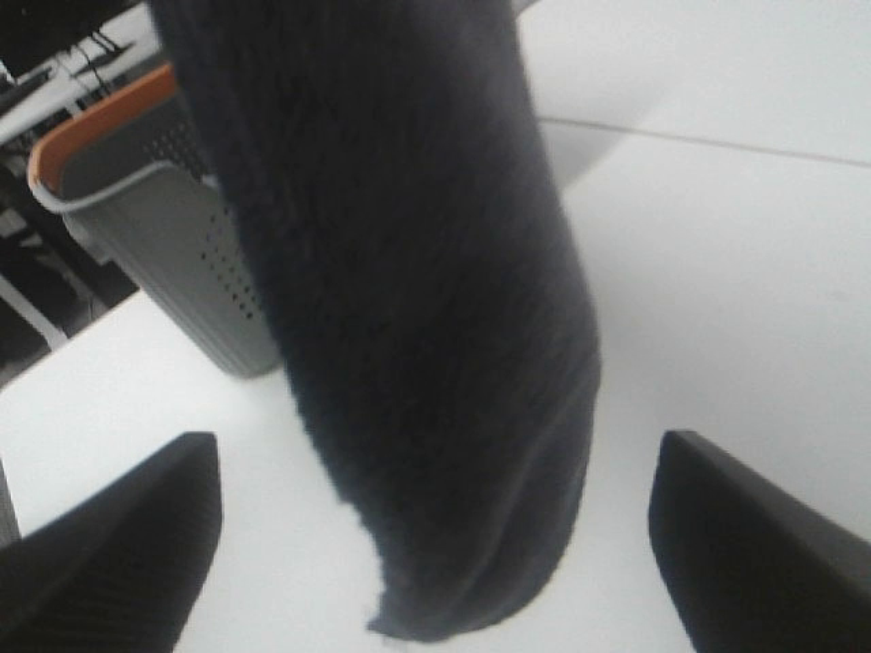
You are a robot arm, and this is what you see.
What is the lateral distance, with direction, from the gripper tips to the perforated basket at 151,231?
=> Left by 17.5 centimetres.
